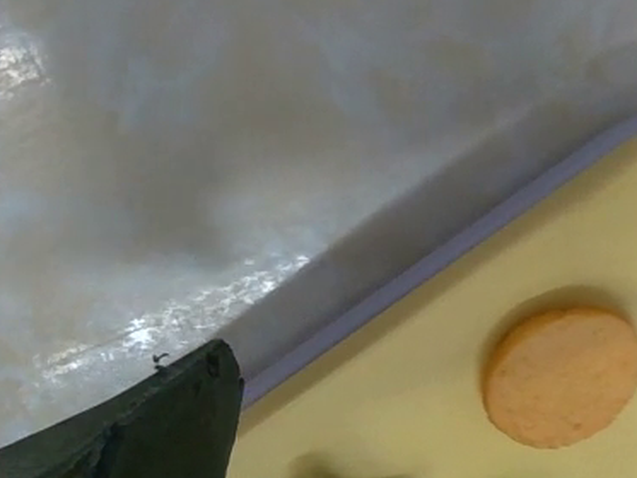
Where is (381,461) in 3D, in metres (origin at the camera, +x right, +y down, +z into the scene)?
(0.017, 0.059, 0.193)

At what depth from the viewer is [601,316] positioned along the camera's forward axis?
7.00 inches

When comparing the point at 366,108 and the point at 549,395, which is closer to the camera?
the point at 366,108

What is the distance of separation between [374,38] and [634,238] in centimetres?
8.3

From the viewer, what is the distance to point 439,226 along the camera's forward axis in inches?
6.89

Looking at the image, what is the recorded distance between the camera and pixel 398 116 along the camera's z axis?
0.162 m

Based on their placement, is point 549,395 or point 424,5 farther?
point 549,395

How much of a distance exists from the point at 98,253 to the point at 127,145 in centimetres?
2.5

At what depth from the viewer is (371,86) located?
15.9cm

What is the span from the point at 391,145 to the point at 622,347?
0.082 meters

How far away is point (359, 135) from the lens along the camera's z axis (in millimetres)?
163

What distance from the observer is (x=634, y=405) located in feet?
0.652

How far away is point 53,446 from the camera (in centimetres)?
9.8

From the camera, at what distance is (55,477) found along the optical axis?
8.7 cm

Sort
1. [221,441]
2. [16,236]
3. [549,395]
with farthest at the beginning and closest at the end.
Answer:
[549,395] → [16,236] → [221,441]

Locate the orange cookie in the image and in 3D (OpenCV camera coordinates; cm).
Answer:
[562,374], at (6.3, 3.5, 18.3)

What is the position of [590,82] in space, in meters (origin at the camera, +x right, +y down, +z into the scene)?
(0.063, -0.036, 0.164)

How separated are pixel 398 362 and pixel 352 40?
0.255ft
